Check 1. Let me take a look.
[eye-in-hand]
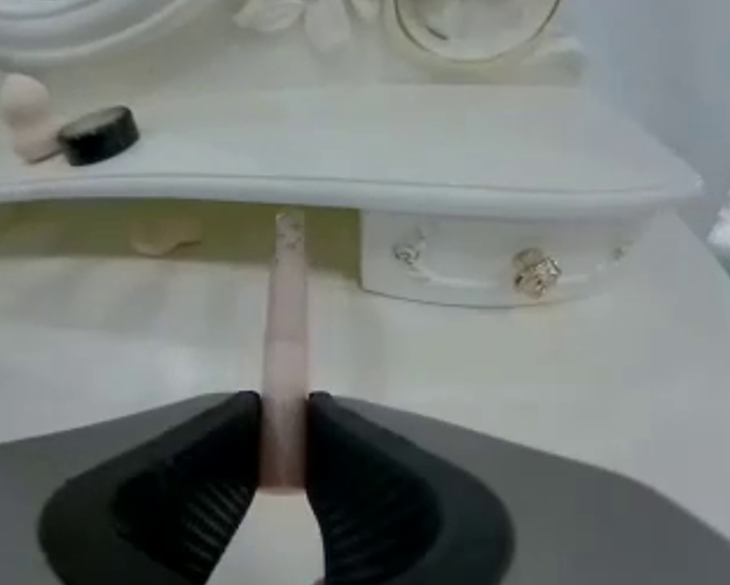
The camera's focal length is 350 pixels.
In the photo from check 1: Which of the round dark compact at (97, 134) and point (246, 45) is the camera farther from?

point (246, 45)

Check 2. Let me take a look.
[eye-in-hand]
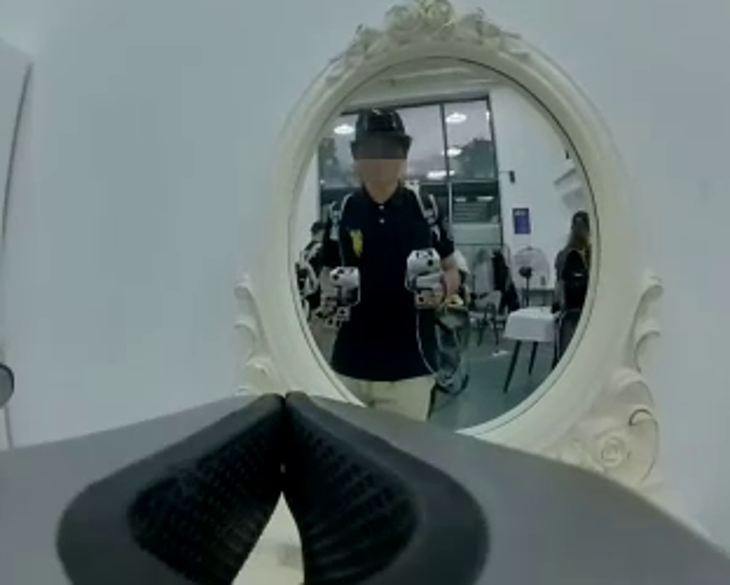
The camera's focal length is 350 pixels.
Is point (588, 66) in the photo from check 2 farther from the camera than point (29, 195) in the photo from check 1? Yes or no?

yes

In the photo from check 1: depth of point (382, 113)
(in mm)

approx. 206 mm

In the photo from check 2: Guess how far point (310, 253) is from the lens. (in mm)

approx. 584 mm

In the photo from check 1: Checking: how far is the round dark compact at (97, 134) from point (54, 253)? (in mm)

approx. 155 mm

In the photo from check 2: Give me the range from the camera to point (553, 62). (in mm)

approx. 452 mm

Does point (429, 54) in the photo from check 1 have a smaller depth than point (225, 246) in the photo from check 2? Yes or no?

yes

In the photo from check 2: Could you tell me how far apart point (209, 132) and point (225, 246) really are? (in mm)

approx. 230 mm

